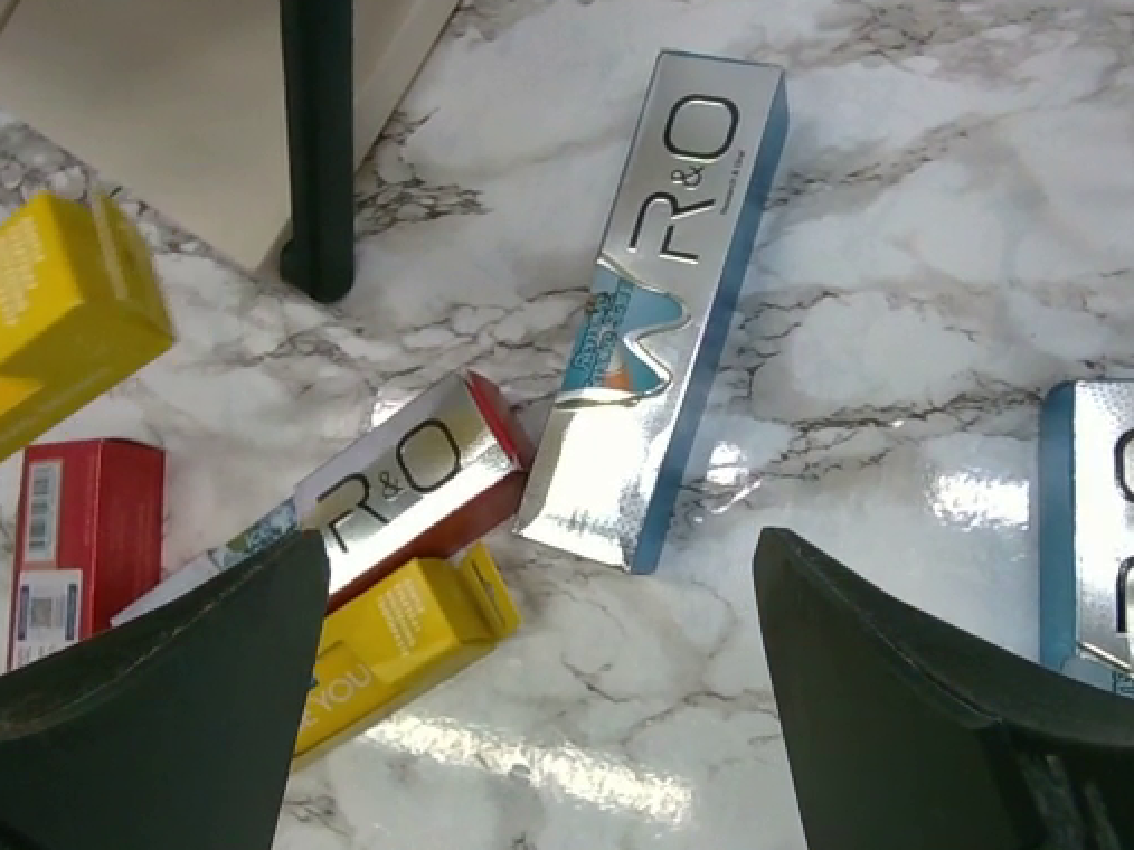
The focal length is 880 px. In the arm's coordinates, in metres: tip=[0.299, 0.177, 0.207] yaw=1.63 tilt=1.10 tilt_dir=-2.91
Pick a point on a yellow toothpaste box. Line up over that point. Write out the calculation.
Yellow toothpaste box: pixel (45, 314)
Spot straight below the gripper: (720, 583)
Offset right in the picture ≈ -0.134 m
Offset up in the picture ≈ 0.064 m
Picture right, in the arm's axes = (cos(yaw), sin(yaw)) = (cos(1.63), sin(1.63)) = (-0.059, 0.998)
Picture up, in the arm's axes = (-sin(yaw), cos(yaw)) = (-0.998, -0.059)
Move = offset right · picture right + offset up · picture up = -0.134 · (-0.059, 0.998) + 0.064 · (-0.998, -0.059) = (-0.056, -0.138) m
Goal = tip + move = (0.299, 0.177) + (-0.056, -0.138) = (0.243, 0.039) m
Length of the move = √((-0.056)² + (-0.138)²) = 0.149 m
Lined up before moving (within 0.02 m)? 0.149 ≥ 0.02, so no
